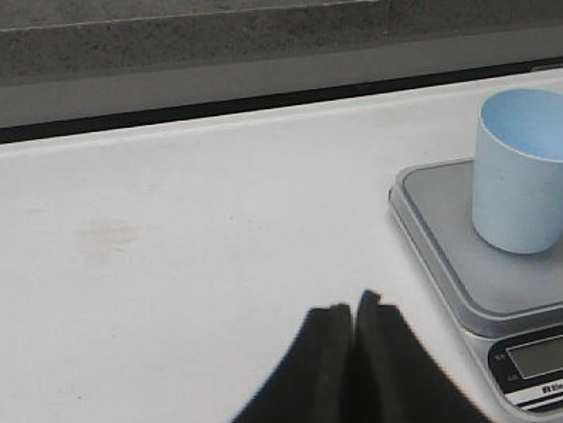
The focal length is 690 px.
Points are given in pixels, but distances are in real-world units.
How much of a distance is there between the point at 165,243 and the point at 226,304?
0.072 meters

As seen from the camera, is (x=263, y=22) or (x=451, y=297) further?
(x=263, y=22)

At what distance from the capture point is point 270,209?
1.693 ft

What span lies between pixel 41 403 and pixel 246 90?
1.038 ft

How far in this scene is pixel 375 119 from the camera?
1.992 ft

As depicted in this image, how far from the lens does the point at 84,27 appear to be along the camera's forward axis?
52.6 cm

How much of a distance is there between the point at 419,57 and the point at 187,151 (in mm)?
232

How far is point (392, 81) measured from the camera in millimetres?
648

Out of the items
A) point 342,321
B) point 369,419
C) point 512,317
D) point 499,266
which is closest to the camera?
point 369,419

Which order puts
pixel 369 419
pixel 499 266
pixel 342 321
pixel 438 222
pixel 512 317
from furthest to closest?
pixel 438 222, pixel 499 266, pixel 512 317, pixel 342 321, pixel 369 419

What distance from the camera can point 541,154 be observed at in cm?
42.9

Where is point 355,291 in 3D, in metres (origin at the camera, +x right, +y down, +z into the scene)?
(0.048, 0.052, 0.454)

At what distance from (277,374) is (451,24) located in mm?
560

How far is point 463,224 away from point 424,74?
0.247 m

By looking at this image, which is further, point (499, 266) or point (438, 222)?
point (438, 222)

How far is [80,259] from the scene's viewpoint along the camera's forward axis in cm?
48.0

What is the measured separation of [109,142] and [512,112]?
1.063 feet

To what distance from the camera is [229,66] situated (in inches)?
23.25

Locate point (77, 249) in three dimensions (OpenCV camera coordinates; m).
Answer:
(-0.136, 0.025, 0.487)

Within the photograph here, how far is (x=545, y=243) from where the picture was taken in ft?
1.375

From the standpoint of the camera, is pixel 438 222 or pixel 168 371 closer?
pixel 168 371

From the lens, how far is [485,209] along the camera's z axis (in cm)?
41.8

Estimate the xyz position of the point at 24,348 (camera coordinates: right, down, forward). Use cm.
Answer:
(-14.7, 7.9, 42.4)
